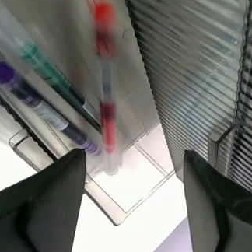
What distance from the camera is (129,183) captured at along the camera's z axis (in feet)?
1.153

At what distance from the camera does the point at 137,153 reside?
0.319 metres

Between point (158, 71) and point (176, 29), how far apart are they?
0.110ft

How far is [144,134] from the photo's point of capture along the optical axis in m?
0.299

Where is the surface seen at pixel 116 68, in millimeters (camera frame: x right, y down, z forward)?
(-6, -40, 213)

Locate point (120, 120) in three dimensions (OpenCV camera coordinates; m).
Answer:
(-0.005, -0.004, 0.257)

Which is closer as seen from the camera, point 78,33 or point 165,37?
point 165,37

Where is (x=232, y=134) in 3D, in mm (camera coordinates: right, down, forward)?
(40, 3, 111)

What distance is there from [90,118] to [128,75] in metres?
0.048

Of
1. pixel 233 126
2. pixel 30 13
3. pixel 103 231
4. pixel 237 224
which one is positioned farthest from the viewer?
pixel 103 231

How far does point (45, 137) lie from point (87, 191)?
4.04 inches

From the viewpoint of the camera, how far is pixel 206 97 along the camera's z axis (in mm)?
109

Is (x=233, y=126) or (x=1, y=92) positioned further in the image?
(x=1, y=92)

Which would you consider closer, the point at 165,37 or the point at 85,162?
the point at 165,37

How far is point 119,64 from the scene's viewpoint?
0.693 feet

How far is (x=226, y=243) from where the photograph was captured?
0.228 feet

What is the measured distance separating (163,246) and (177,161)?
54.6cm

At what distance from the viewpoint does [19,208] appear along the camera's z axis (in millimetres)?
78

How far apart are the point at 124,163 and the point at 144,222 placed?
207 millimetres

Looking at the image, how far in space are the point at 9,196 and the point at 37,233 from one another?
0.044ft

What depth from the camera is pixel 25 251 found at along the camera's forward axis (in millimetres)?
79

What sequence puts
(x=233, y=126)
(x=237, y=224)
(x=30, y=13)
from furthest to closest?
(x=30, y=13) → (x=233, y=126) → (x=237, y=224)

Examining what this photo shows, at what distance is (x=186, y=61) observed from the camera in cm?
10.4
